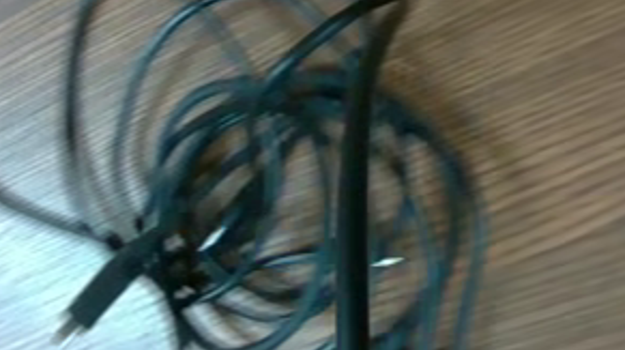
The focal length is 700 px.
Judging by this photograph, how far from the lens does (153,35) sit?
0.247 metres

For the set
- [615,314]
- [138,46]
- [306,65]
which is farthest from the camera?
[138,46]

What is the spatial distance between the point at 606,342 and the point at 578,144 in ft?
0.190

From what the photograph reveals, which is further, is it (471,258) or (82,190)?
(82,190)

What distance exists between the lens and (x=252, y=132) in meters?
0.229

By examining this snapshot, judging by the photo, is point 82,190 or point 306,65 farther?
point 82,190

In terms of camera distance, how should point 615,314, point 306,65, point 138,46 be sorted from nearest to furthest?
point 615,314, point 306,65, point 138,46

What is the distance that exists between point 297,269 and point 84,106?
0.099m

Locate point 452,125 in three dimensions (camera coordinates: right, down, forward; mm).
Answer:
(43, -15, 212)

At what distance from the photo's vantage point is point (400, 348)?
0.217 meters

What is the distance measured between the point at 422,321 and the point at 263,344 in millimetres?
53

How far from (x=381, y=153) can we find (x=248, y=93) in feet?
0.160

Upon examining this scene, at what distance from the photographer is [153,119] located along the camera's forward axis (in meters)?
0.247

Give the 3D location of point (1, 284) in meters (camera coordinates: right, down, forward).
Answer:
(-0.117, 0.041, 0.270)

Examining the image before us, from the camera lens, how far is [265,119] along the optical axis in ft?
0.744

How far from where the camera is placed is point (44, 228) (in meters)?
0.263

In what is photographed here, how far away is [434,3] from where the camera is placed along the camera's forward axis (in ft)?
0.700

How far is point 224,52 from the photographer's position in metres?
0.237

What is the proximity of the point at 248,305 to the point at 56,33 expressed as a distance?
0.402 feet

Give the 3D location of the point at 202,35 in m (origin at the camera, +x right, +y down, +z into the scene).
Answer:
(-0.037, -0.048, 0.240)

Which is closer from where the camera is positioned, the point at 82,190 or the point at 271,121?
the point at 271,121

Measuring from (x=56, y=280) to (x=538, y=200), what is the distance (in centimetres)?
17.3

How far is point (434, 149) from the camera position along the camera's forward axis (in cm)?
21.3
